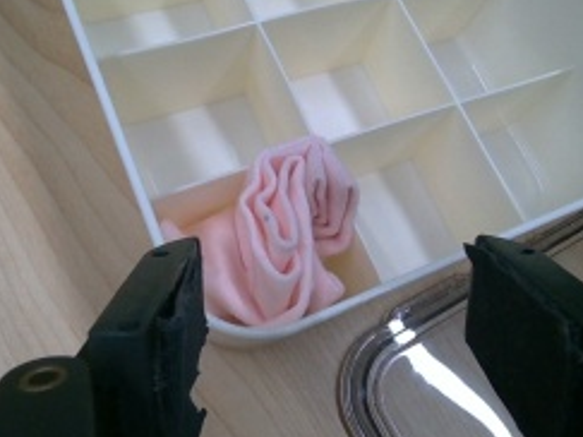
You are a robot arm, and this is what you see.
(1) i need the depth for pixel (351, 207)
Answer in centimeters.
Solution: 18.2 cm
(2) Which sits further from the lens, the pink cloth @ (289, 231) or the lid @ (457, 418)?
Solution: The lid
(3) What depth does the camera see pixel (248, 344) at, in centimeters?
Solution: 21.1 cm
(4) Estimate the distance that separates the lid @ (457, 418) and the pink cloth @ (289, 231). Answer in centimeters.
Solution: 11.6 cm
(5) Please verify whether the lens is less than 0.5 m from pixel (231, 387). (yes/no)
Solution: Yes
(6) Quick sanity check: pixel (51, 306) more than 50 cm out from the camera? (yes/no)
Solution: No
